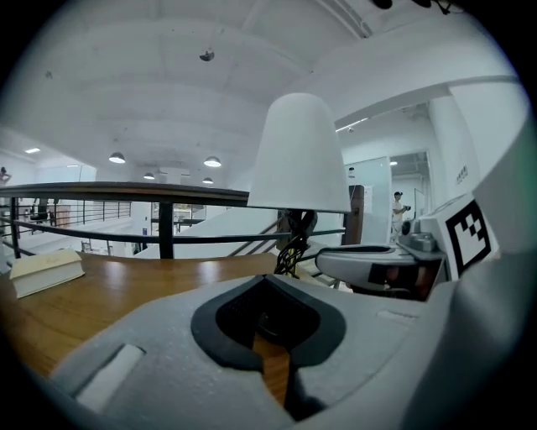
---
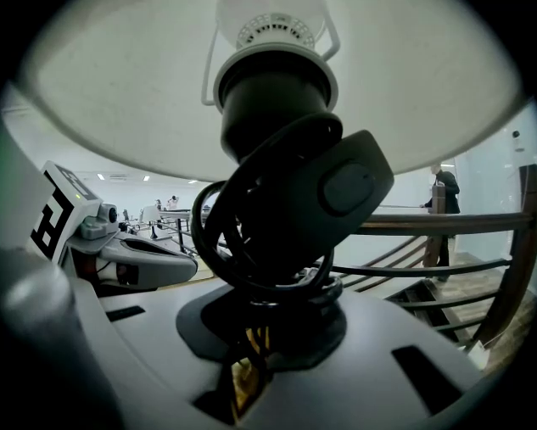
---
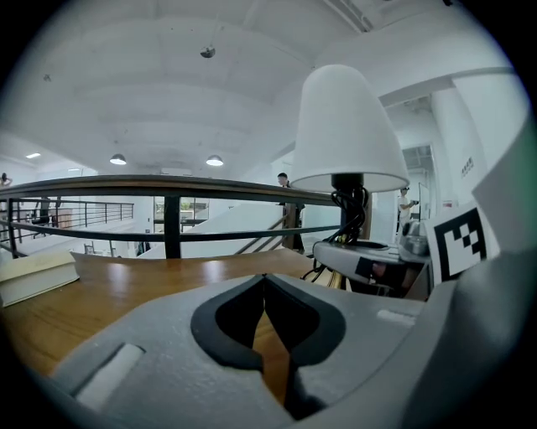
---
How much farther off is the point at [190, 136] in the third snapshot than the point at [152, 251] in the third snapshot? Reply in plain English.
Roughly 2.3 m farther from the camera.
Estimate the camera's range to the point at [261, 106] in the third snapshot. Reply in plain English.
Somewhere near 2.9 m.
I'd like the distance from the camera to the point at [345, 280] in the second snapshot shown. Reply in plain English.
Maybe 1.8 m.
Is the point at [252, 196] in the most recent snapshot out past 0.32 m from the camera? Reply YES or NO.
YES
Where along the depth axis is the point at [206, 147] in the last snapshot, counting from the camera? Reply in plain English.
Approximately 4.7 m.
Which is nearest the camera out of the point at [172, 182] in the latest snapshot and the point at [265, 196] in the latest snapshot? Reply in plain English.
The closer one is the point at [172, 182] in the latest snapshot.
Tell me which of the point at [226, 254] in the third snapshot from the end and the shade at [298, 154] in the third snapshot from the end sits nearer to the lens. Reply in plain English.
The nearer one is the shade at [298, 154] in the third snapshot from the end.
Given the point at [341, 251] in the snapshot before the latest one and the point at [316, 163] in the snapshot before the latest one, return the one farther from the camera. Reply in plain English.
The point at [341, 251] in the snapshot before the latest one is farther.
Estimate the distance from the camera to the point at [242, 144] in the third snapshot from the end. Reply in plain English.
It's about 4.7 m away.
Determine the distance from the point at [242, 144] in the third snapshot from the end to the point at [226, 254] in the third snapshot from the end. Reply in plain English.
I get 4.3 m.
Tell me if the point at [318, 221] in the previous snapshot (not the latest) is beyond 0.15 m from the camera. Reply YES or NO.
NO
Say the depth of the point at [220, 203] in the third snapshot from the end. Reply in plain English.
Around 0.6 m.
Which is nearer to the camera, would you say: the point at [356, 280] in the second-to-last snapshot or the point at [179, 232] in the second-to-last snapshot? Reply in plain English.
I'd say the point at [179, 232] in the second-to-last snapshot.
